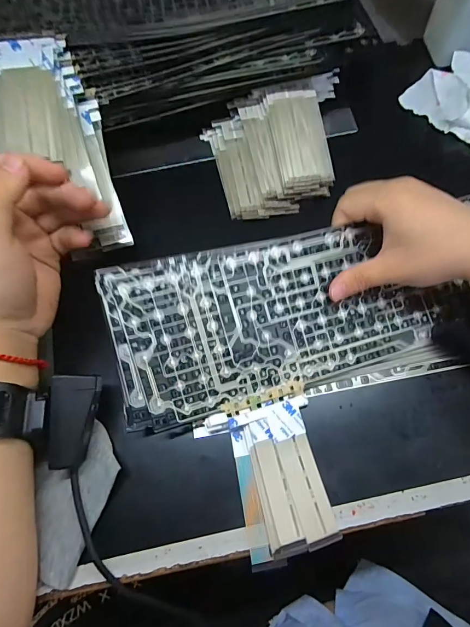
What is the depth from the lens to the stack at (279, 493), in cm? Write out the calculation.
Edge pixels: (258, 407), (298, 554)
Actual size parallel to the image plane ≈ 12.0 cm
Size in pixels = √((298 - 258)² + (554 - 407)²) = 152 px
Focal length ≈ 350 px
Depth = focal length · actual size / size in pixels = 350 · 12.0 / 152 = 27.6 cm
